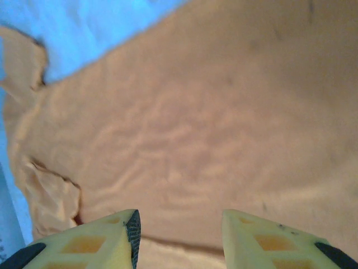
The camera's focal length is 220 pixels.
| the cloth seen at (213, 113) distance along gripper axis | 10 cm |
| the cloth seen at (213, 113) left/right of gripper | right |
